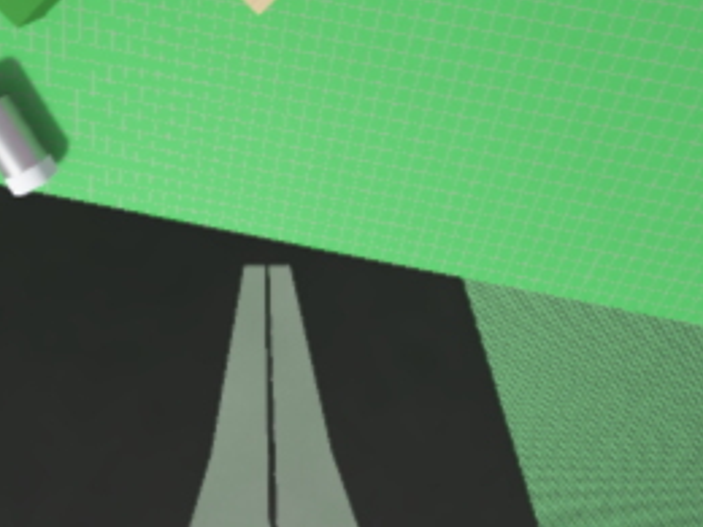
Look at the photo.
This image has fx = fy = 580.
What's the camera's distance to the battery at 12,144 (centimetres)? 33.5 centimetres
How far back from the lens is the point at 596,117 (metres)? 0.365 metres
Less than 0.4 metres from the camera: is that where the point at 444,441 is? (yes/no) No
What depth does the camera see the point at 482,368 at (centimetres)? 89.3 centimetres
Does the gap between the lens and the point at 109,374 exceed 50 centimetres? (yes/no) Yes
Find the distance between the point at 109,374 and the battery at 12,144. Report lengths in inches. 17.0 inches
